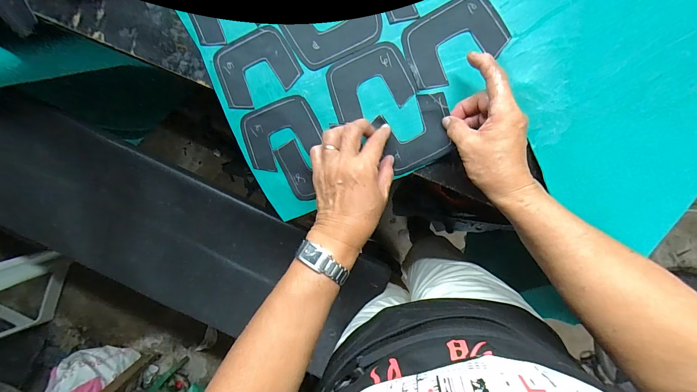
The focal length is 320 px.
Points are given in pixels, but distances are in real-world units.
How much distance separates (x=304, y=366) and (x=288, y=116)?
10.80 inches

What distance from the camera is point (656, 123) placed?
36.6 cm

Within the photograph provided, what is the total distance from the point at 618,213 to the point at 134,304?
153.4 cm

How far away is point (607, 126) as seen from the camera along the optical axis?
0.370 metres

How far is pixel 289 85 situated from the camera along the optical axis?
387mm

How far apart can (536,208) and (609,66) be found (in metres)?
0.213

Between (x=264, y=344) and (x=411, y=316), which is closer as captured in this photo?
(x=264, y=344)

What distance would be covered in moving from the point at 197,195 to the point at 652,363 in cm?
67.9

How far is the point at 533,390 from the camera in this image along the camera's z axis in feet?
0.572

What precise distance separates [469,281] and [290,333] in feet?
1.057

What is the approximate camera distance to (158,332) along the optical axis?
1281 mm

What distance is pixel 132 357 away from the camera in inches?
49.18

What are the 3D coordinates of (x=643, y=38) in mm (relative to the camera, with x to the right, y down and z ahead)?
(333, -178, 360)

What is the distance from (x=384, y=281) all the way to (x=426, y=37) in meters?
0.462

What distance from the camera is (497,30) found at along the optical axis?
1.197 feet

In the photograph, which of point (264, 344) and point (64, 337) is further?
point (64, 337)

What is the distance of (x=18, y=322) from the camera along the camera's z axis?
1205 millimetres

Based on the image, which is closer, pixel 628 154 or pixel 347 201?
pixel 347 201

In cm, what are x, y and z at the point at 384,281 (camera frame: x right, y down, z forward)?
(7.5, 17.7, 65.9)

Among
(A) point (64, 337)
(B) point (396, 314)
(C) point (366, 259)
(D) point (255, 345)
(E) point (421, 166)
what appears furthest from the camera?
(A) point (64, 337)

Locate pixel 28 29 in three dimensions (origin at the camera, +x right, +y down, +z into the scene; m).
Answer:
(-0.383, -0.199, 0.383)

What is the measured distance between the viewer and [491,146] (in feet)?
1.006

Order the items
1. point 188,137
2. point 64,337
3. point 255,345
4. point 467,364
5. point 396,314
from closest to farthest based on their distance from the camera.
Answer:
1. point 467,364
2. point 255,345
3. point 396,314
4. point 188,137
5. point 64,337
